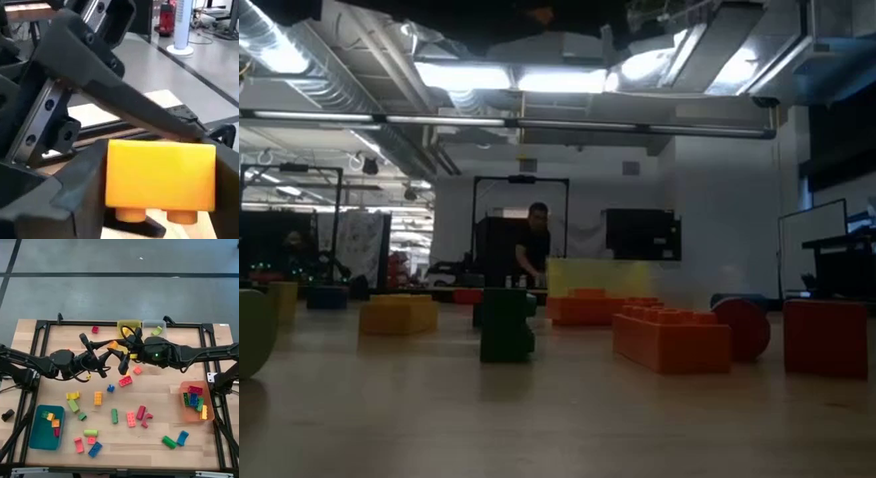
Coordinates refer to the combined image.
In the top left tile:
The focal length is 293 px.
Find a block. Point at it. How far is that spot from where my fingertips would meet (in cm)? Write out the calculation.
Where the fingertips would meet: at (151, 157), depth ≈ 10.9 cm
Block: at (161, 176), depth ≈ 8.7 cm
Forward = object depth - fingertip depth = 8.7 - 10.9 = -2.2 cm
Right of the fingertips ≈ 0.1 cm
Down from the fingertips ≈ 0.2 cm
Distance = √(forward² + right² + down²) = √((-2.2)² + 0.1² + 0.2²) = 2.2 cm
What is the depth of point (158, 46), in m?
3.697
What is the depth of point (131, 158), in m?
0.088
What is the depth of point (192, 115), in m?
0.655
